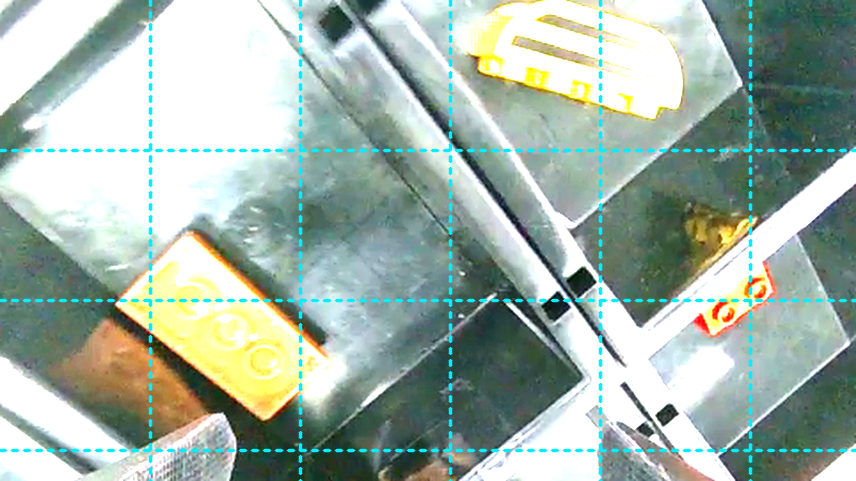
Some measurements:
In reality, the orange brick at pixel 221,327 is 32 millimeters wide.
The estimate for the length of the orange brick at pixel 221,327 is 63 millimeters.
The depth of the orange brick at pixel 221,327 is 229 millimeters.
